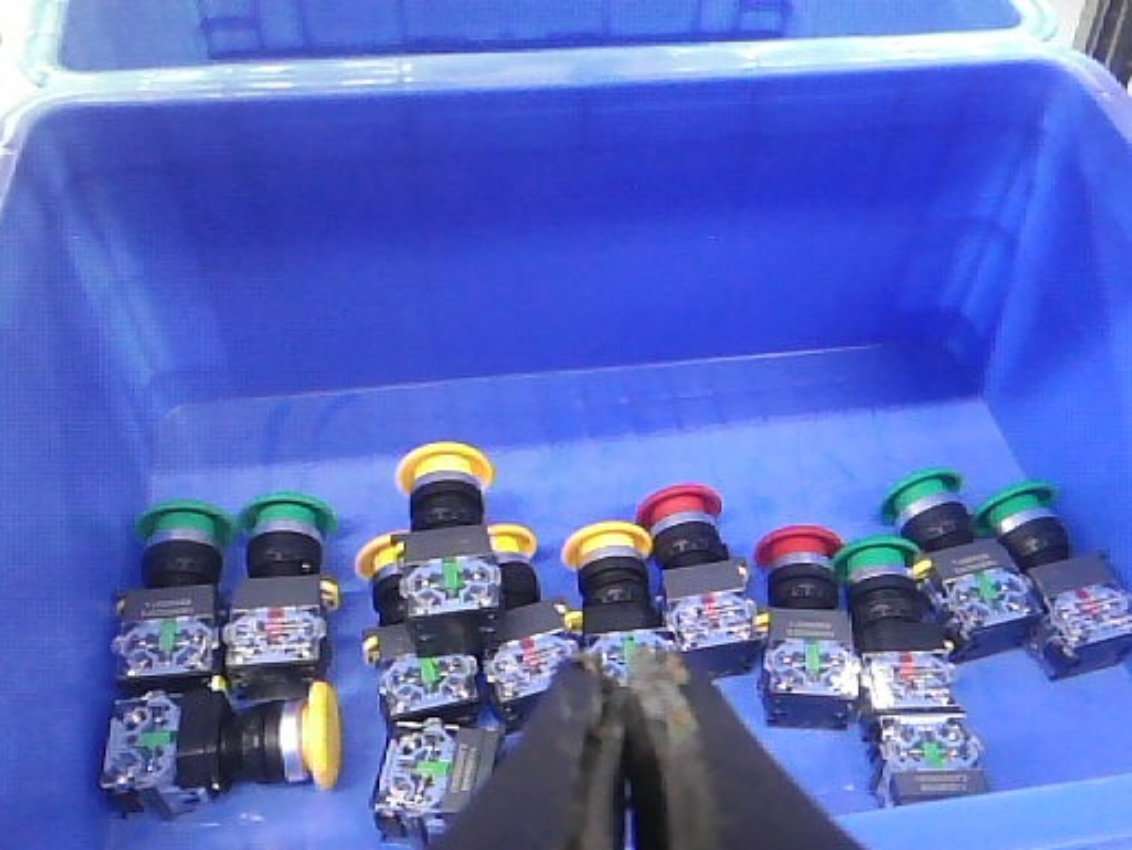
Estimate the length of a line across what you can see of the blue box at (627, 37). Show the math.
True size ≈ 41.2 cm
Endpoints: (34, 37), (1051, 37)
Apparent size = 1051 - 34 = 1017 px
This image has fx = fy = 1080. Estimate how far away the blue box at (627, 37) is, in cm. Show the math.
Distance = focal length × true size / apparent size = 1080 × 41.2 / 1017 = 43.8 cm
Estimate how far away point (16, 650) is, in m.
0.327
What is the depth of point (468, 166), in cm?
44.0
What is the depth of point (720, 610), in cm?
42.8
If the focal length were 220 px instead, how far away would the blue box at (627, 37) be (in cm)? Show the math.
Distance = focal length × true size / apparent size = 220 × 41.2 / 1017 = 8.9 cm
